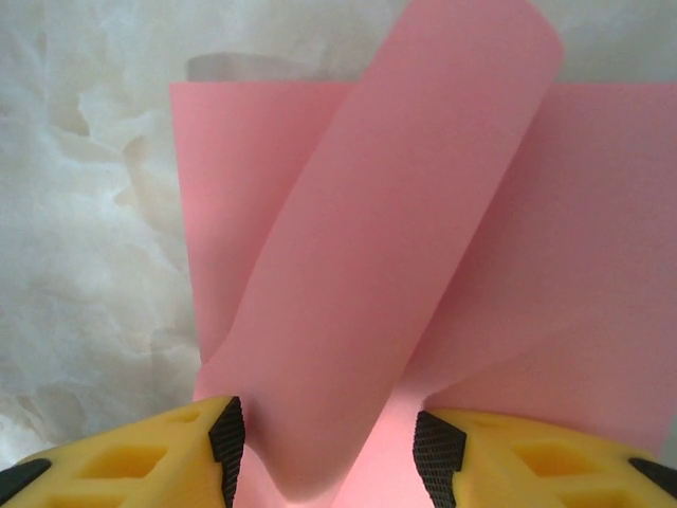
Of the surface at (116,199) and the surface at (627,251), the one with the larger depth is the surface at (116,199).
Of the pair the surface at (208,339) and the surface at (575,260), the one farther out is the surface at (208,339).
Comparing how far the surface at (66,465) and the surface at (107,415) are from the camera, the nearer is the surface at (66,465).
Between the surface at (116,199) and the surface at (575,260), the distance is four inches.
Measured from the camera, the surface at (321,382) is three inches away.
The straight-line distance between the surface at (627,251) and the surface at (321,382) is two inches.
